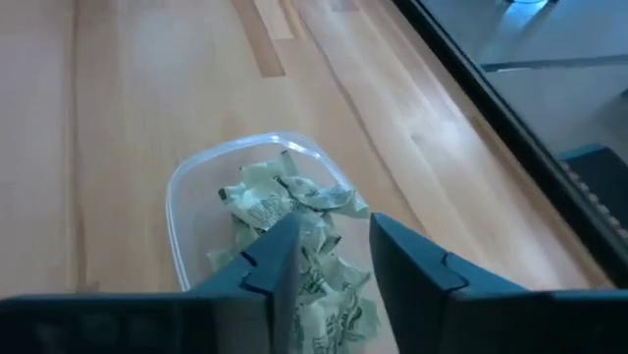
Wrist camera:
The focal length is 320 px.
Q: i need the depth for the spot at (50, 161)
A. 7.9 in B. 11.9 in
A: A.
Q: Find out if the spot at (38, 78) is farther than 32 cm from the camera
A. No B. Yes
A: A.
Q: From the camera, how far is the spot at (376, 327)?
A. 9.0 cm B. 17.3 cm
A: B.
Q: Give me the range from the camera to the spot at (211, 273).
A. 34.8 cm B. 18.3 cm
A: B.
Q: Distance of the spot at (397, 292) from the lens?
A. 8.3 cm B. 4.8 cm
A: A.
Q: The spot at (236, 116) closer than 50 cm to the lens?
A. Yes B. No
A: A.
